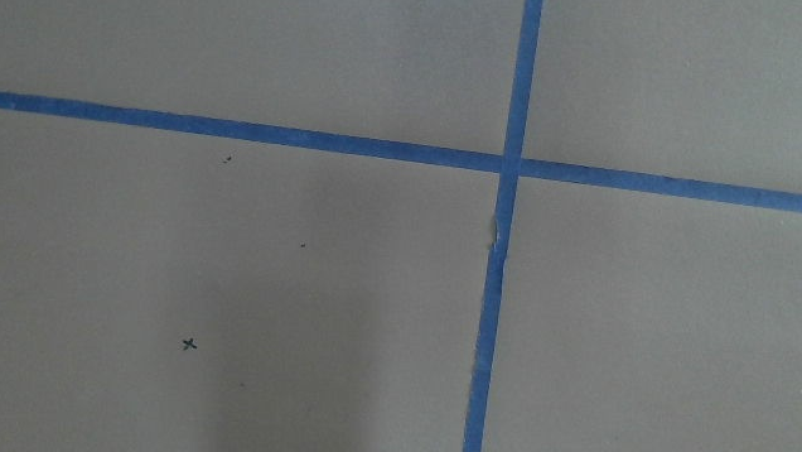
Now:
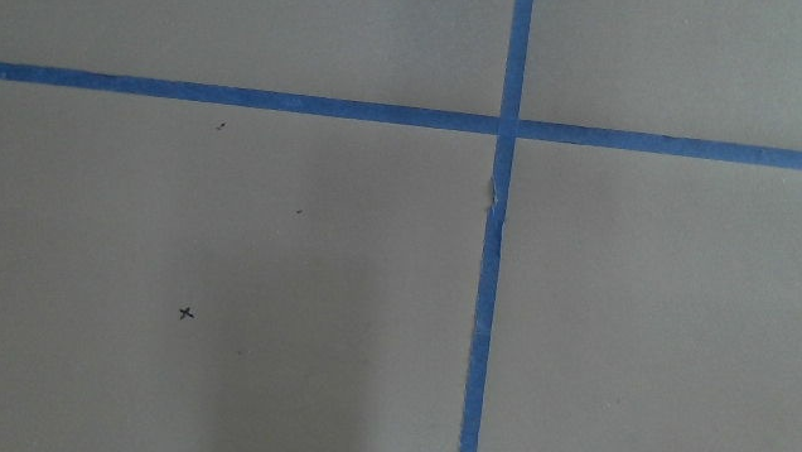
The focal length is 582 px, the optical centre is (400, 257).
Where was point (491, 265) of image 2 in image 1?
[492, 302]
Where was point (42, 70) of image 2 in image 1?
[50, 101]
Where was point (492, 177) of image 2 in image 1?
[494, 214]
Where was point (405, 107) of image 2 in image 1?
[410, 145]
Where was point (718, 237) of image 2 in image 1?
[716, 278]
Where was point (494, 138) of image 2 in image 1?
[497, 176]
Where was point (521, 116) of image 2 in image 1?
[524, 155]
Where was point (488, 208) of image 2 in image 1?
[490, 245]
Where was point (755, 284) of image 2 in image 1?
[753, 324]
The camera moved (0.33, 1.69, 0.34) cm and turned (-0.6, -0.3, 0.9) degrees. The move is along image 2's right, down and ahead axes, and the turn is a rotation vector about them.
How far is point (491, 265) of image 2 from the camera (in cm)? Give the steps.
In image 1: (492, 302)
Lens distortion: small
Corrected for the turn = (492, 302) rotated by (0.6, 0.3, -0.9) degrees = (496, 294)
Shift in y = 294 - 265 = 29 px
Pixels from centre = 294 - 257 = 37 px
Depth = (focal length * move down - pixels from centre * move ahead) / shift = (582 * 1.69 - 37 * 0.34) / 29 = (983.58 - 12.58) / 29 = 971 / 29 = 33.5 cm
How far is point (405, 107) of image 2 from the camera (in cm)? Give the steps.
In image 1: (410, 145)
Lens distortion: small
Corrected for the turn = (410, 145) rotated by (0.6, 0.3, -0.9) degrees = (411, 138)
Shift in y = 138 - 107 = 31 px
Pixels from centre = 138 - 257 = -119 px
Depth = (focal length * move down - pixels from centre * move ahead) / shift = (582 * 1.69 - (-119) * 0.34) / 31 = (983.58 - (-40.46)) / 31 = 1024.04 / 31 = 33.0 cm
